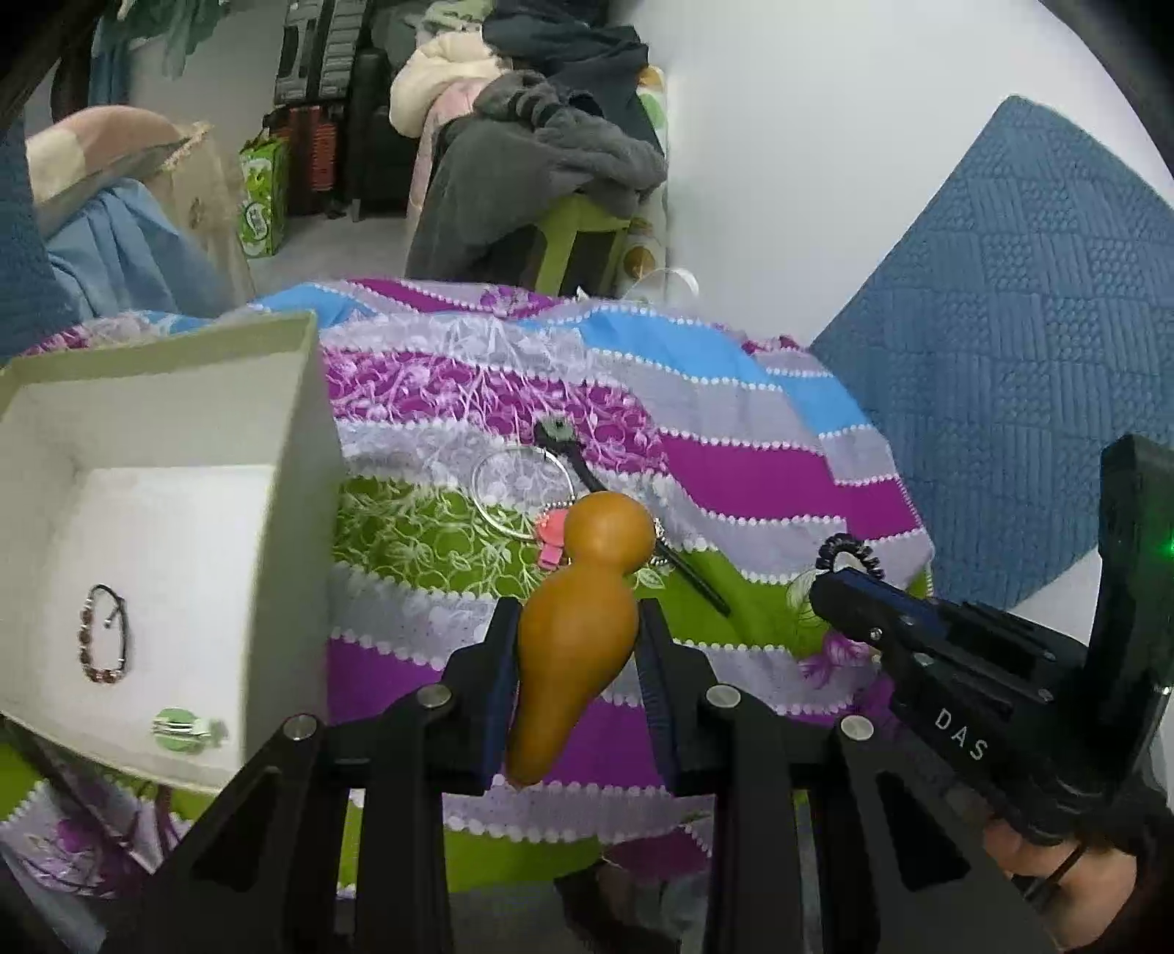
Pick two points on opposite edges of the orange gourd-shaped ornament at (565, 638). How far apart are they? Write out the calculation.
Physical span ≈ 2.8 cm
Endpoints: (519, 627), (630, 655)
Apparent span = √((630 - 519)² + (655 - 627)²) = 114 px
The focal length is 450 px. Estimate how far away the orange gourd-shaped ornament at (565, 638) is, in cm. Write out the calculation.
Distance = focal length × physical span / apparent span = 450 × 2.8 / 114 = 11.1 cm
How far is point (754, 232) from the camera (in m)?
0.58
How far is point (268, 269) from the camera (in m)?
0.96
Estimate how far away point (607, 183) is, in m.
0.55
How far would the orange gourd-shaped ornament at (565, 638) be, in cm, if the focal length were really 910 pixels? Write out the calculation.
Distance = focal length × physical span / apparent span = 910 × 2.8 / 114 = 22.4 cm
